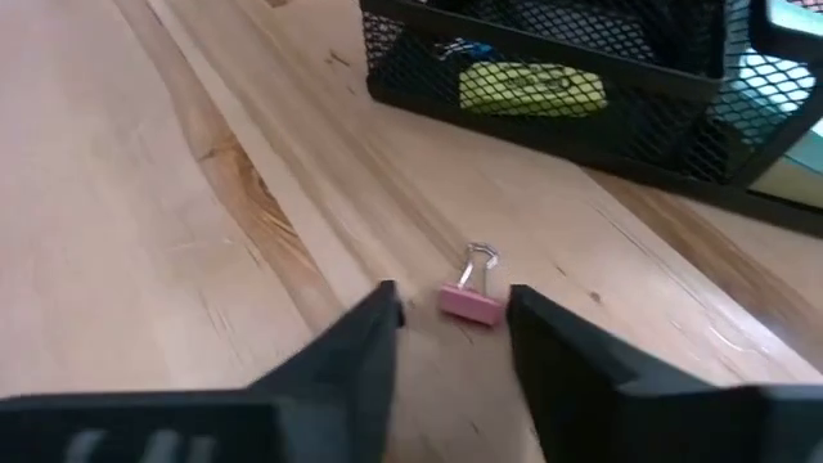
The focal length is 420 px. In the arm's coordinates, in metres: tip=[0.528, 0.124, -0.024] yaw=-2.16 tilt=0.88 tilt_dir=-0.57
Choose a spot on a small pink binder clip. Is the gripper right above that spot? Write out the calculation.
Small pink binder clip: pixel (470, 305)
Where the gripper would land: (457, 311)
Offset right in the picture: about 0.003 m
Offset up in the picture: about 0.001 m
Picture right, in the arm's axes = (cos(yaw), sin(yaw)) = (cos(-2.16), sin(-2.16)) = (-0.556, -0.831)
Picture up, in the arm's axes = (-sin(yaw), cos(yaw)) = (0.831, -0.556)
Move = offset right * picture right + offset up * picture up = 0.003 * (-0.556, -0.831) + 0.001 * (0.831, -0.556) = (-0.001, -0.003) m
New position = tip + move = (0.528, 0.124) + (-0.001, -0.003) = (0.527, 0.121) m
Length of the move = sqrt((-0.001)^2 + (-0.003)^2) = 0.003 m
Lined up (within 0.02 m)? 0.003 < 0.02, so yes
